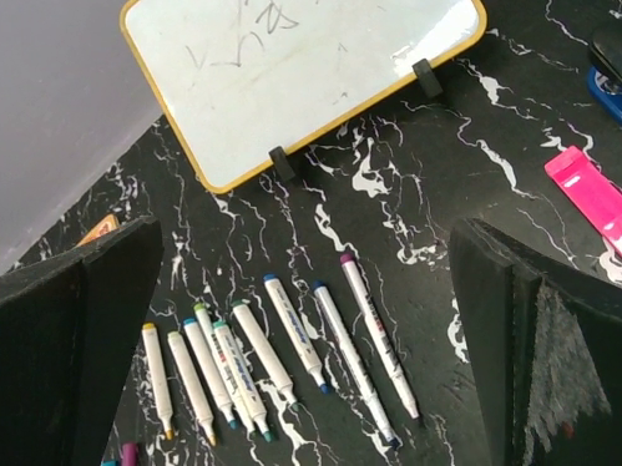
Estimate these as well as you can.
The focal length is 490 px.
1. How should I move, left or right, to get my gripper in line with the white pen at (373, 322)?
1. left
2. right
2. right
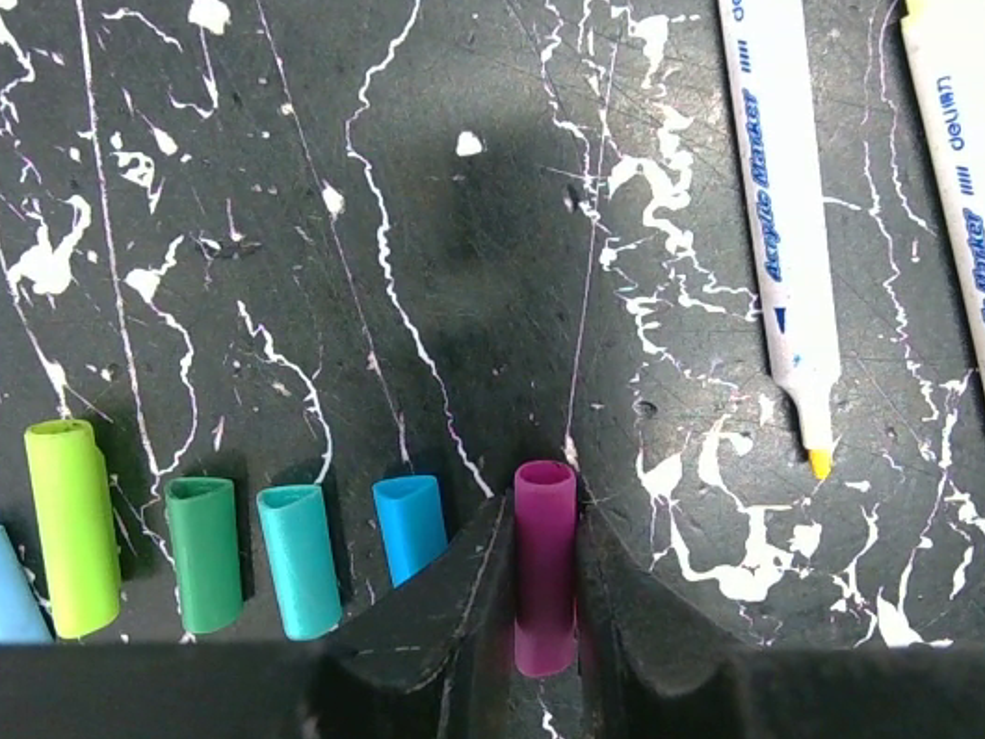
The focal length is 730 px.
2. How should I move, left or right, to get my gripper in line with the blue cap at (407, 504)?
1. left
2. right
1. left
